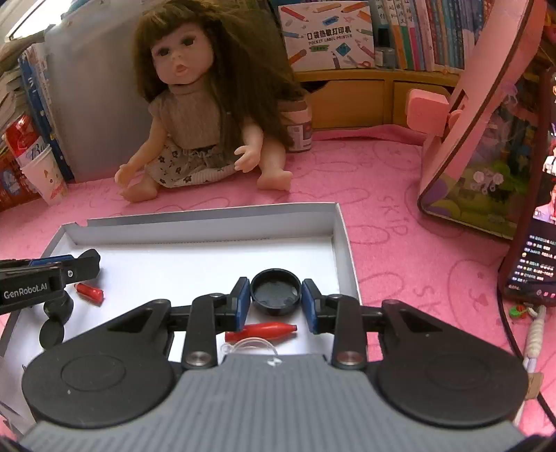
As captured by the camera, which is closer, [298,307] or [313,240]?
[298,307]

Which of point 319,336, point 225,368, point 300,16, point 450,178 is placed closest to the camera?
point 225,368

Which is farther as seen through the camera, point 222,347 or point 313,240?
point 313,240

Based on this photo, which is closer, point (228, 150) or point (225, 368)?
point (225, 368)

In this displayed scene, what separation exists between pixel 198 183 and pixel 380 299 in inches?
8.86

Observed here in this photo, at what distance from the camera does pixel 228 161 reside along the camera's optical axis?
0.924ft

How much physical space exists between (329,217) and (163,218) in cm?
14.0

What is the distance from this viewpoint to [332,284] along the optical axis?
17.4 cm

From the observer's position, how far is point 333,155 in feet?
0.989

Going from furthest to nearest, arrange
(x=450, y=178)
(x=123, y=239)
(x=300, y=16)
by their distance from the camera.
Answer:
1. (x=300, y=16)
2. (x=123, y=239)
3. (x=450, y=178)

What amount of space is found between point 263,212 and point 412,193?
0.152 m

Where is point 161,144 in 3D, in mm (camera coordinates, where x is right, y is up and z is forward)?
(-145, 98, 294)

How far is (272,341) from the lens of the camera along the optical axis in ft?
0.494

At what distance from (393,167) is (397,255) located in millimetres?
126

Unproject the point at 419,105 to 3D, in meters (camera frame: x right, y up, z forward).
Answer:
(0.126, 0.102, 0.186)

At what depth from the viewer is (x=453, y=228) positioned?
0.193m

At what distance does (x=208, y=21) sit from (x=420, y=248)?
0.925ft

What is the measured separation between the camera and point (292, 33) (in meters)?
0.262

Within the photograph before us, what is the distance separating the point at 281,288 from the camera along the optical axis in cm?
16.6

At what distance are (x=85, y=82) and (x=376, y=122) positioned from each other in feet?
1.516

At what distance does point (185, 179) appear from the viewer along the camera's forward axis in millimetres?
287

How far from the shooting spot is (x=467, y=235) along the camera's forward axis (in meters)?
0.183

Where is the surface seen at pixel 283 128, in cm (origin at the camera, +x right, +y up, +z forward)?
(0.8, 10.1, 26.9)
